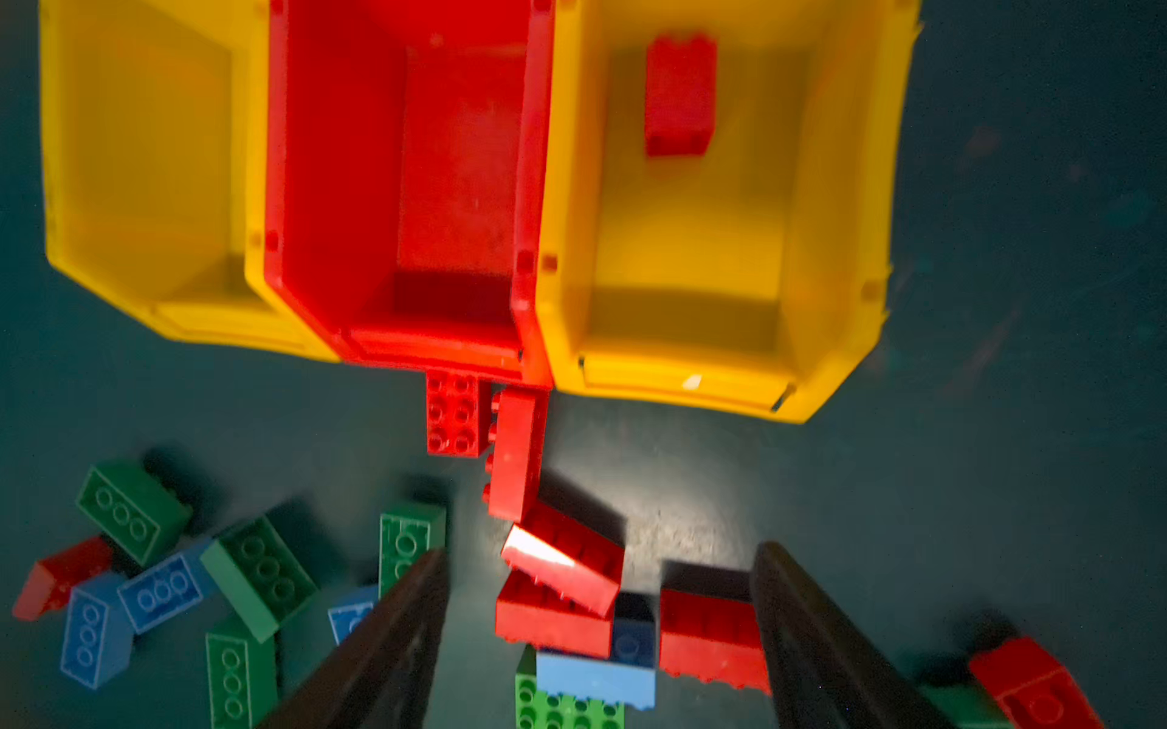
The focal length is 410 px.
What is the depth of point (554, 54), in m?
0.15
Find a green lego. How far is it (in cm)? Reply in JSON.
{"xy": [123, 499], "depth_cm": 27.0}
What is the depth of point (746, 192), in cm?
21.3
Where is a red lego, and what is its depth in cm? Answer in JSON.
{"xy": [711, 639], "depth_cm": 20.7}
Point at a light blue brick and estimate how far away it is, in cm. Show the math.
Pixel: (617, 679)
Opposite edges: (537, 653), (655, 666)
Span in the image = sqrt((655 - 537)**2 + (666 - 653)**2) = 119 px
Physical span ~ 6.4 cm
Depth = focal length * physical span / span in the image = 410 * 6.4 / 119 = 22.1 cm
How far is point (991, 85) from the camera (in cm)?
19.6
